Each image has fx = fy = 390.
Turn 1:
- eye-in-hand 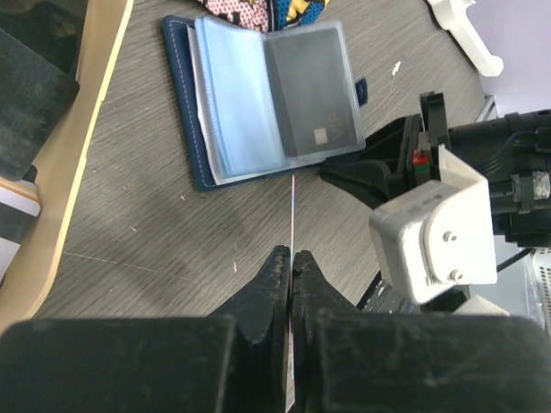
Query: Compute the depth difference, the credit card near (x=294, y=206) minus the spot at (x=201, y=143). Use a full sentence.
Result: The depth of the credit card near (x=294, y=206) exceeds that of the spot at (x=201, y=143) by 0.063m.
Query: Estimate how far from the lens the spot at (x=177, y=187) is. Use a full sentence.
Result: The camera sees the spot at (x=177, y=187) at a depth of 0.229m.
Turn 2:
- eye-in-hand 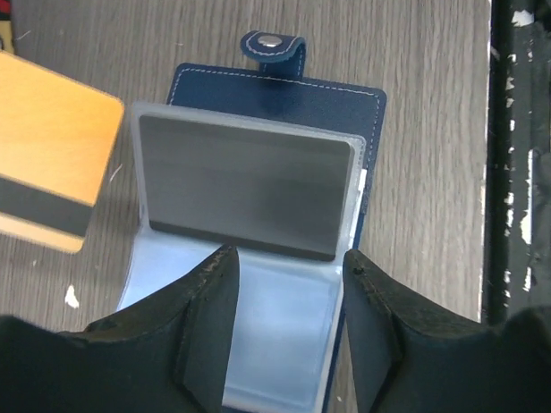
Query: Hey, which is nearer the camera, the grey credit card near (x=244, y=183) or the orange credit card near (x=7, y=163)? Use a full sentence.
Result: Comparing the grey credit card near (x=244, y=183) and the orange credit card near (x=7, y=163), the smaller distance from the camera belongs to the orange credit card.
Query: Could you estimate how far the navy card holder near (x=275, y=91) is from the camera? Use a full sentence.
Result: The picture puts the navy card holder near (x=275, y=91) at a depth of 0.187m.
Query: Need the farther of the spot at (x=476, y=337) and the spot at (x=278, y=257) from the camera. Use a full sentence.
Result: Of the spot at (x=476, y=337) and the spot at (x=278, y=257), the one farther from the camera is the spot at (x=278, y=257).
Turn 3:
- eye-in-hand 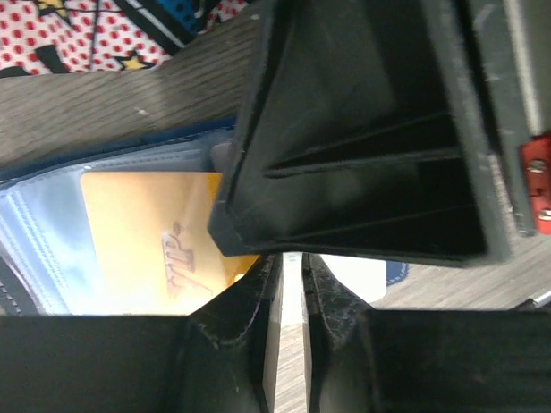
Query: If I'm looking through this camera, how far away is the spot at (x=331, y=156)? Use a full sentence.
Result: The spot at (x=331, y=156) has a depth from the camera of 0.085m.
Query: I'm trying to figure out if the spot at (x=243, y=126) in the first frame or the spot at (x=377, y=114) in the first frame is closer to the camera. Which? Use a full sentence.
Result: Looking at the spot at (x=243, y=126) in the first frame and the spot at (x=377, y=114) in the first frame, what sits nearer the lens is the spot at (x=243, y=126) in the first frame.
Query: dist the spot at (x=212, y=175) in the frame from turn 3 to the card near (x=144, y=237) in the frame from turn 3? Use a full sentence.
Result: The real-world distance between the spot at (x=212, y=175) in the frame from turn 3 and the card near (x=144, y=237) in the frame from turn 3 is approximately 0.031m.
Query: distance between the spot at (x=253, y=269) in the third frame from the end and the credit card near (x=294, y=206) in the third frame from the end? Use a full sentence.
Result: Measured in 3D, the distance from the spot at (x=253, y=269) in the third frame from the end to the credit card near (x=294, y=206) in the third frame from the end is 0.060m.
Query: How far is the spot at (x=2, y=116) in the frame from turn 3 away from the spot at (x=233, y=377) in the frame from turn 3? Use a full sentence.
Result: A straight line from the spot at (x=2, y=116) in the frame from turn 3 to the spot at (x=233, y=377) in the frame from turn 3 would be 0.102m long.
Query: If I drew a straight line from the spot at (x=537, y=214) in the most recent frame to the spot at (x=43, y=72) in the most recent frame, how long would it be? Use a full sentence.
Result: The estimated distance from the spot at (x=43, y=72) in the most recent frame to the spot at (x=537, y=214) in the most recent frame is 0.121m.
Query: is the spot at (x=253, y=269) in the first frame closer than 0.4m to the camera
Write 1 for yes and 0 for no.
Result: 1
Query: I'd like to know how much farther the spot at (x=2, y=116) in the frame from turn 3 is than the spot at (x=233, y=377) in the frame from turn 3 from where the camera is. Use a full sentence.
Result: Subtracting the depth of the spot at (x=233, y=377) in the frame from turn 3 from that of the spot at (x=2, y=116) in the frame from turn 3 gives 0.059m.
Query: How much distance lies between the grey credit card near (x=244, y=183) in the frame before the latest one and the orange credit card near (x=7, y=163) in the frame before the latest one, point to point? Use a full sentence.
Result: distance from the grey credit card near (x=244, y=183) in the frame before the latest one to the orange credit card near (x=7, y=163) in the frame before the latest one is roughly 0.082m
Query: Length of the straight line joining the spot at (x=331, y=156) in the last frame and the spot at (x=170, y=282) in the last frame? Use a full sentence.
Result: As the crow flies, the spot at (x=331, y=156) in the last frame to the spot at (x=170, y=282) in the last frame is 0.086m.
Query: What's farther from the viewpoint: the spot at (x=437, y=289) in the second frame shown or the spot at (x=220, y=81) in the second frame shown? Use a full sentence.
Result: Between the spot at (x=437, y=289) in the second frame shown and the spot at (x=220, y=81) in the second frame shown, the one lying at greater depth is the spot at (x=220, y=81) in the second frame shown.
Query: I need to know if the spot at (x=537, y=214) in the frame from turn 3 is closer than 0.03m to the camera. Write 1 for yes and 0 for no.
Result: 0
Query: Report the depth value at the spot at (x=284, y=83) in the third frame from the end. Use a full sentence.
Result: In camera coordinates, the spot at (x=284, y=83) in the third frame from the end has a depth of 0.282m.
